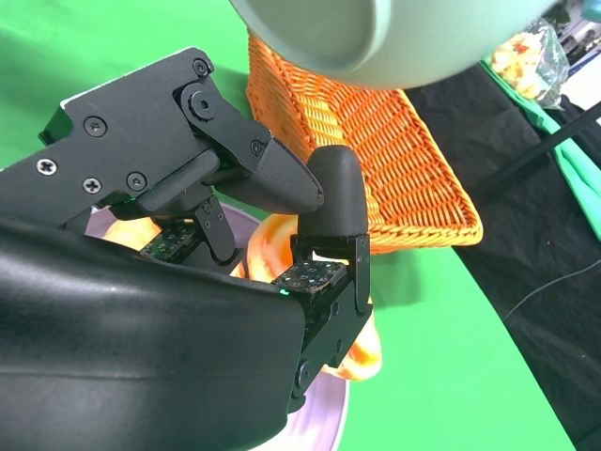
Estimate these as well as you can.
(1) How far from the camera would you say the spot at (449, 420) is?
Options: 30.3cm | 19.4cm
Solution: 30.3cm
(2) At what distance from the camera does the spot at (572, 401) appear?
Options: 206.4cm | 117.4cm | 66.8cm
Solution: 66.8cm
(3) What distance is the spot at (379, 424) from the camera at?
Options: 26.4cm | 13.0cm | 6.4cm | 53.7cm
Solution: 26.4cm
(4) how far away is the spot at (407, 170) from the camera in this shot
Options: 24.7cm | 40.2cm
Solution: 40.2cm
(5) What's the depth of the spot at (96, 139) in this frame?
Options: 8.4cm | 32.3cm | 16.5cm
Solution: 8.4cm
(6) depth from camera for the spot at (584, 197)
Options: 66.3cm | 223.8cm | 99.4cm | 149.2cm
Solution: 66.3cm
(7) Give me the range from the camera to the spot at (485, 368).
Options: 36.9cm | 19.6cm
Solution: 36.9cm
(8) Distance between the spot at (584, 197) and the spot at (379, 424) please
Options: 519.7cm | 63.9cm | 258.4cm | 128.4cm
Solution: 63.9cm
